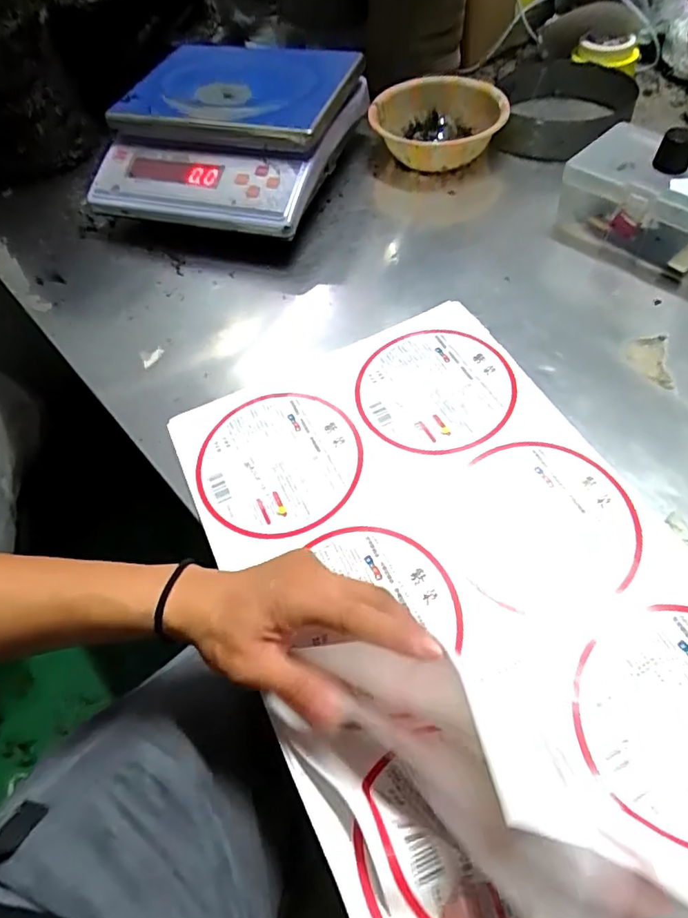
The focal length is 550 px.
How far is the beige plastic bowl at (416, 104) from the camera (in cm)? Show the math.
Edge pixels: (367, 117), (509, 117)
Physical size ≈ 19.3 cm
Apparent size = 509 - 367 = 142 px
Distance = focal length · physical size / apparent size = 550 · 19.3 / 142 = 74.8 cm
